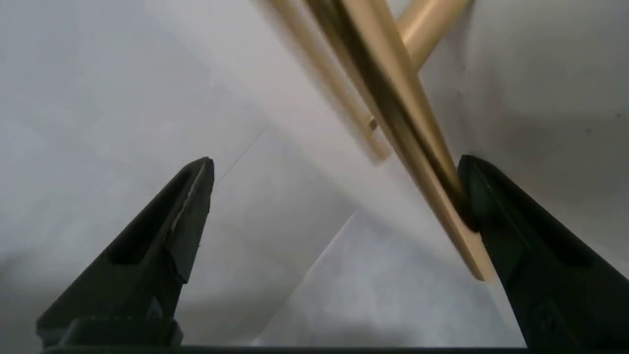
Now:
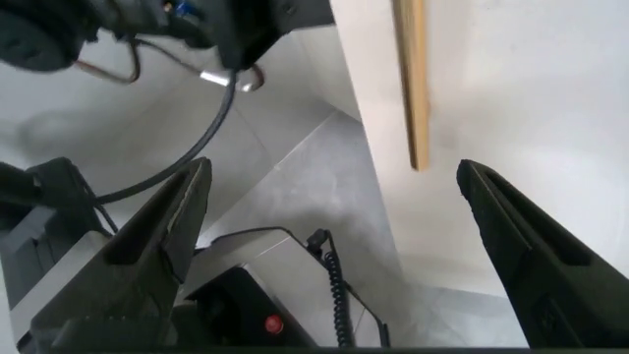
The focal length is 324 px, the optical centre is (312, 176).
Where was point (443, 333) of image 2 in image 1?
out of view
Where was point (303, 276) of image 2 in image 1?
out of view
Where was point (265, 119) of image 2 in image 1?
[282, 235]
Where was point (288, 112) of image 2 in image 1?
[307, 220]
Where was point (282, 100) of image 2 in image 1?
[297, 211]
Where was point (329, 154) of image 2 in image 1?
[363, 260]
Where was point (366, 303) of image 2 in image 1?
out of view
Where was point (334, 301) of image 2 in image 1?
out of view
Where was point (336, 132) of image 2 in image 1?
[367, 230]
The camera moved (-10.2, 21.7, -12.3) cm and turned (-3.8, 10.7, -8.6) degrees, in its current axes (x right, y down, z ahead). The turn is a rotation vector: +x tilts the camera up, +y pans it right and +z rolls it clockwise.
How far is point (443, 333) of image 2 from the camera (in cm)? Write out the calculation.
Same point in image 1: out of view, so can't triangulate
Depth by eye ~ 62.6 cm
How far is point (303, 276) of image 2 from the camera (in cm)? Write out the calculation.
Same point in image 1: out of view, so can't triangulate
Depth by eye ~ 76.8 cm
